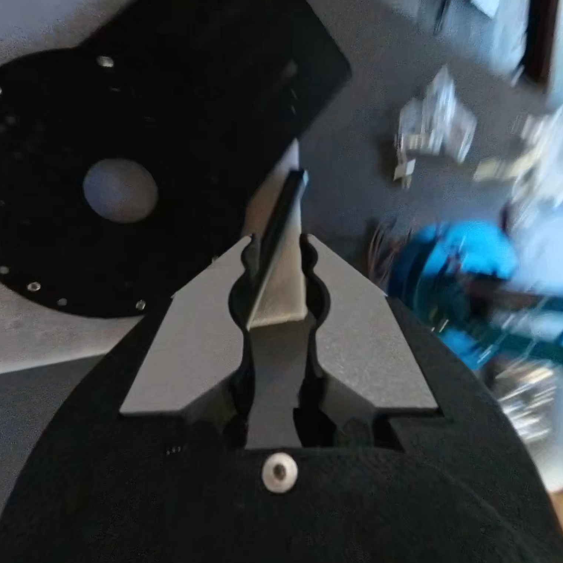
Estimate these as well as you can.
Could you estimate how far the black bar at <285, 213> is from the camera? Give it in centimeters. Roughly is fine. 22 centimeters
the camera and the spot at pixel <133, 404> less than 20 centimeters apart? yes
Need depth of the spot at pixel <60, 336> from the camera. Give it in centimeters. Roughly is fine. 19 centimeters
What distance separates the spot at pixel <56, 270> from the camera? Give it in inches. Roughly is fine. 7 inches
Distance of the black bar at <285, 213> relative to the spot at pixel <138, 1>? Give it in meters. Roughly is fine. 0.16 meters
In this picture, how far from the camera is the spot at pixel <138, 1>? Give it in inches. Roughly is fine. 7 inches
